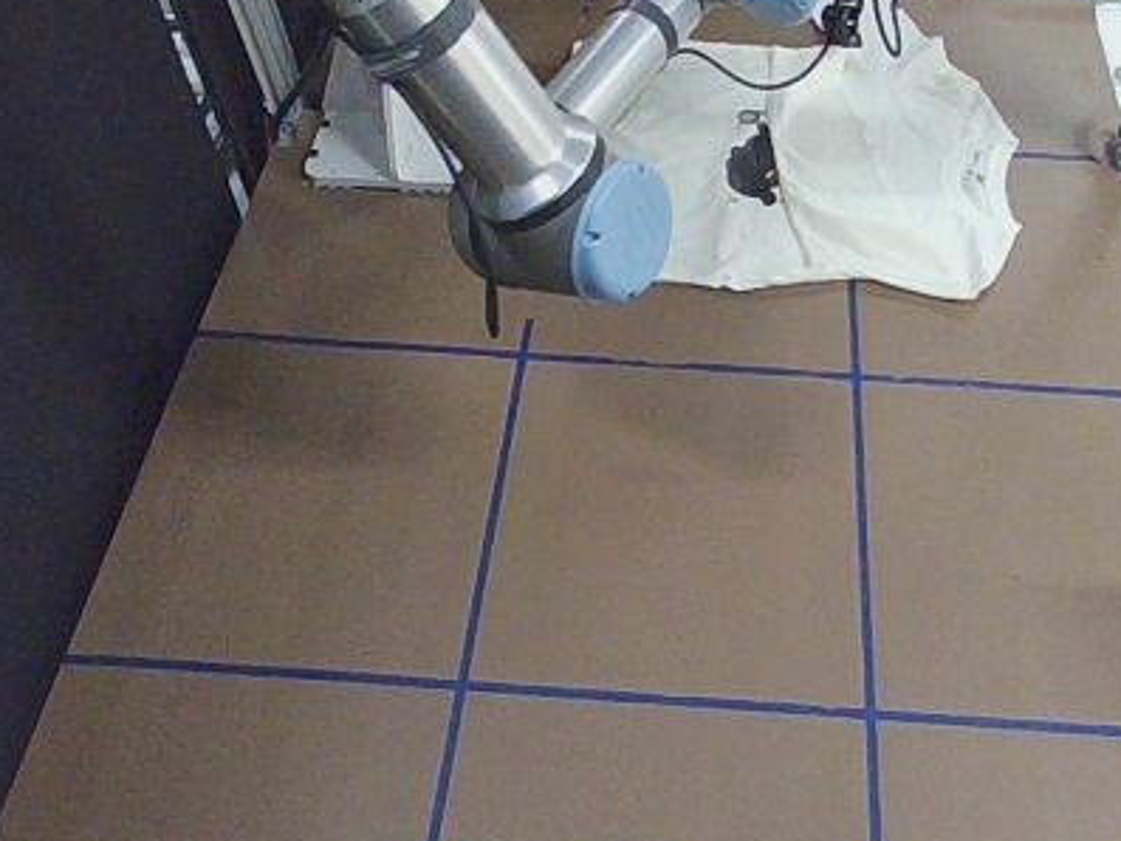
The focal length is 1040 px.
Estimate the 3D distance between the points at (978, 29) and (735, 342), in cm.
74.2
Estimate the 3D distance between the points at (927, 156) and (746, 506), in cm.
63.4
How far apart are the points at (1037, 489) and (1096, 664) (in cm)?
20.2
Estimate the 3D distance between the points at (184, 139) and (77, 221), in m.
0.255
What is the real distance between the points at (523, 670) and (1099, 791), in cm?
55.5
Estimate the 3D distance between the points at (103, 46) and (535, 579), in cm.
71.3
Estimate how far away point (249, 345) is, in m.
1.259
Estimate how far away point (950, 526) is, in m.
1.124
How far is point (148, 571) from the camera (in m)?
1.088
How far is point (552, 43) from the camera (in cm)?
160.4
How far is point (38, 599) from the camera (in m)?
1.057
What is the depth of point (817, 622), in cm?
106.2
